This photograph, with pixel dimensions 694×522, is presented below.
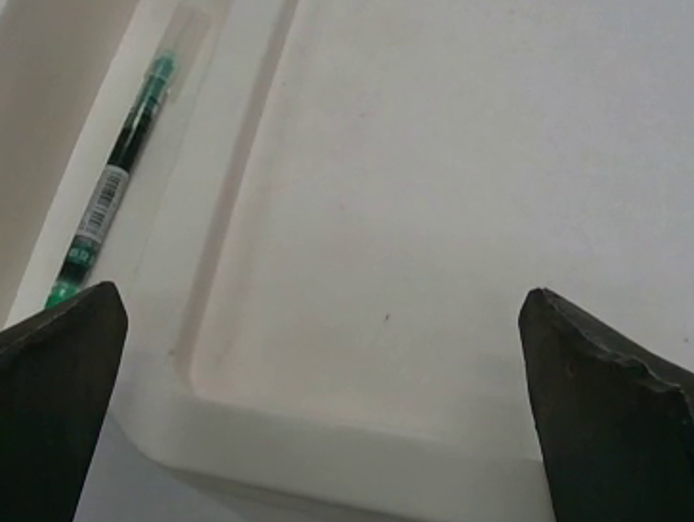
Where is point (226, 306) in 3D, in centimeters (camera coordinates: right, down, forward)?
(-2.8, 1.1, 17.7)

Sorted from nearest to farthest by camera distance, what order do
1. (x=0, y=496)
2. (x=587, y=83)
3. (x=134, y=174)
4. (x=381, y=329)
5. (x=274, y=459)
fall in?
(x=0, y=496), (x=274, y=459), (x=381, y=329), (x=587, y=83), (x=134, y=174)

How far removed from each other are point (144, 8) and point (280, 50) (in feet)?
0.497

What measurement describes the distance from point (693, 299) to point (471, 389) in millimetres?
55

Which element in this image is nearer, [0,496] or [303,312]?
[0,496]

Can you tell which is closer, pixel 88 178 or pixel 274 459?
pixel 274 459

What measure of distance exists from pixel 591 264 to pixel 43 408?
121 millimetres

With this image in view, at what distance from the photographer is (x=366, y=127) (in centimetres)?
19.5

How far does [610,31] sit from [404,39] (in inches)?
2.22

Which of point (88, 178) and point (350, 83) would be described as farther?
point (88, 178)

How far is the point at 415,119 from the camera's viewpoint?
0.638 feet

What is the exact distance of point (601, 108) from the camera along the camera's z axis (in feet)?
0.627

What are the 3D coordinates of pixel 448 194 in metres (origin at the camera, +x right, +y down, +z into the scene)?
(0.025, -0.017, 0.185)

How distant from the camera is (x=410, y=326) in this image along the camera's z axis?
0.564 feet

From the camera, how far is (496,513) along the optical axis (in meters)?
0.137

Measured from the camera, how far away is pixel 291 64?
20.5cm

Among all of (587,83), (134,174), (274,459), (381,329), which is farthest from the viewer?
(134,174)

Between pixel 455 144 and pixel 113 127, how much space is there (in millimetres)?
170

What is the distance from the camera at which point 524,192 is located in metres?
0.183

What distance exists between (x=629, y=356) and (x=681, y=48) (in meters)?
0.124

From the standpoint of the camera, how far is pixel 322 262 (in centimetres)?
18.0

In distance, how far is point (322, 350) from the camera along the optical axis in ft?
0.561

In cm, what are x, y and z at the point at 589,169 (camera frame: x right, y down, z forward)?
(6.0, -2.3, 18.4)
